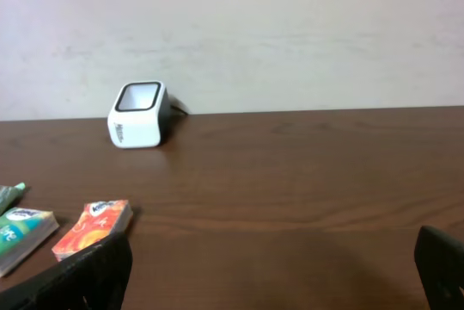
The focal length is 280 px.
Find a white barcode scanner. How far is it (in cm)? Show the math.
Position in the image: (137, 121)
Endpoints: (109, 114), (169, 114)
Apparent span = 169 - 109 = 60 px
Actual span ≈ 10.2 cm
Depth = focal length × actual span / apparent span = 280 × 10.2 / 60 = 47.6 cm
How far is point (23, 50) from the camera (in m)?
0.558
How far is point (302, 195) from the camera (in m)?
0.368
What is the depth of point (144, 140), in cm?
48.8
